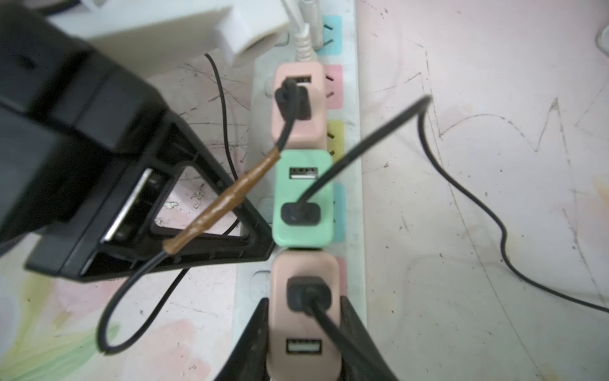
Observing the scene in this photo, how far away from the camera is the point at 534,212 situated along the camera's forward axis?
0.536 ft

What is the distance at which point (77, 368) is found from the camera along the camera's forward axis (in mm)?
148

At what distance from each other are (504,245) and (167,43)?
23.3 centimetres

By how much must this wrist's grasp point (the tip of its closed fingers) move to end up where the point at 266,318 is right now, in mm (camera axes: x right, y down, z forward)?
(-13, -7, -19)

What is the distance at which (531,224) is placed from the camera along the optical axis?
16.1 centimetres

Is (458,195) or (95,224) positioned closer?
(95,224)

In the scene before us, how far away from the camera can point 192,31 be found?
0.083 meters

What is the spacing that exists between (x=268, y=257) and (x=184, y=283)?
0.255 ft

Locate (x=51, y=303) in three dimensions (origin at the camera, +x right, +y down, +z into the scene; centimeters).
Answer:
(-18.5, 8.0, 15.8)

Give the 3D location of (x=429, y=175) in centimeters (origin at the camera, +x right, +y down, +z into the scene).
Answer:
(10.3, -1.0, 17.1)

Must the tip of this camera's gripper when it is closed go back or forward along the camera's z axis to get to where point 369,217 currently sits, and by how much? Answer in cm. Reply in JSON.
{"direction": "forward", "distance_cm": 6.9}

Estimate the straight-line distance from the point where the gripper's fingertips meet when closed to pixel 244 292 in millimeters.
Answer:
48

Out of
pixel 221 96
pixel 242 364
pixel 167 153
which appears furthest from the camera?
pixel 221 96

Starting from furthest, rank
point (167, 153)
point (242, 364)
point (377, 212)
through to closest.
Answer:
point (377, 212) → point (167, 153) → point (242, 364)

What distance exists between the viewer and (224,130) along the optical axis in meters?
0.181

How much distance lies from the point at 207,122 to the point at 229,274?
0.120 metres

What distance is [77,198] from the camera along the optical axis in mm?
72

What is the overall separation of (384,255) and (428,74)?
153 mm

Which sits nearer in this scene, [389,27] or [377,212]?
[377,212]

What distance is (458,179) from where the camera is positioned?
0.558 feet

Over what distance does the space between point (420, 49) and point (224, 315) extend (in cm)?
26.5

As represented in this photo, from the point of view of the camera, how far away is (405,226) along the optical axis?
0.534 feet

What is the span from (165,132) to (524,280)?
0.238 meters

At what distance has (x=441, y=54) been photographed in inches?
7.64

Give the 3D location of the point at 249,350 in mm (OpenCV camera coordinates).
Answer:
(-15, 42, 60)

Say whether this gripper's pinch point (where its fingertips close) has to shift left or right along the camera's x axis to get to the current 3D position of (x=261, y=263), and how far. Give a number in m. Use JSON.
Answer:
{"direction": "left", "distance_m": 0.025}
